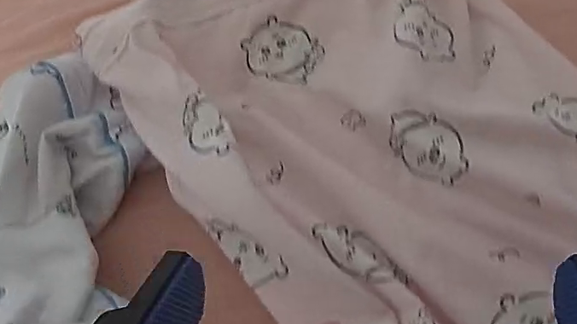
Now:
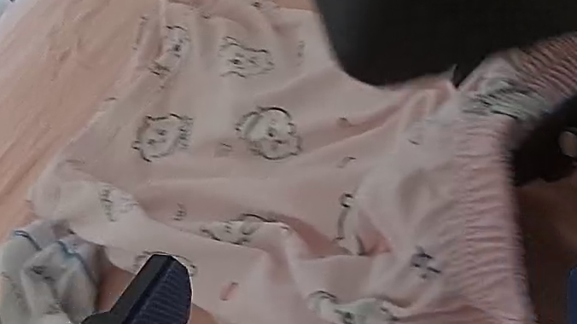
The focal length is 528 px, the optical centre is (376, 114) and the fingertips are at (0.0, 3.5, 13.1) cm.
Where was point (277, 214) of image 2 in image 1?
[408, 268]
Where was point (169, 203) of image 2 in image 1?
[266, 151]
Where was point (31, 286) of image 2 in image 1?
[47, 157]
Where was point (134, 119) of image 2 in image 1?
[254, 10]
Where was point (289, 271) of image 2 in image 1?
out of view
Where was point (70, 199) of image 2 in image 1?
[138, 73]
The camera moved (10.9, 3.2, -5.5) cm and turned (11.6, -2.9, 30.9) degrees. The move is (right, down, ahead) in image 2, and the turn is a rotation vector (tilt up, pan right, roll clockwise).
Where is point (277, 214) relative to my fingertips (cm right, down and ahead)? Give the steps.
In image 1: (408, 268)
Lens distortion: small
Without the rotation = (408, 268) rotated by (-11.6, 2.9, -30.9) degrees = (548, 339)
Shift in x = 548 − 277 = 271 px
Pixels from centre = 548 − 376 = 172 px
Depth = (focal length × move right − pixels from centre × move ahead) ÷ shift = (528 × 10.9 − 172 × (-5.5)) ÷ 271 = (5755.2 − (-946)) ÷ 271 = 6701.2 ÷ 271 = 24.7 cm
Right of the camera ≈ -4.8 cm
Down from the camera ≈ 4.8 cm
From the fingertips = (right, down, depth) − fingertips = (-4.8, 4.8, 24.7) − (0.0, 3.5, 13.1) = (-4.8, 1.3, 11.6) cm
Between the fingers? no
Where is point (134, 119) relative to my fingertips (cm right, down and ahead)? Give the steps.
In image 1: (254, 10)
Lens distortion: too large to triangulate
Estimated depth ≈ 33.6 cm
Right of the camera ≈ -16.6 cm
Down from the camera ≈ 0.4 cm
From the fingertips = (right, down, depth) − fingertips = (-16.6, 0.4, 33.6) − (0.0, 3.5, 13.1) = (-16.6, -3.1, 20.5) cm
Between the fingers? no
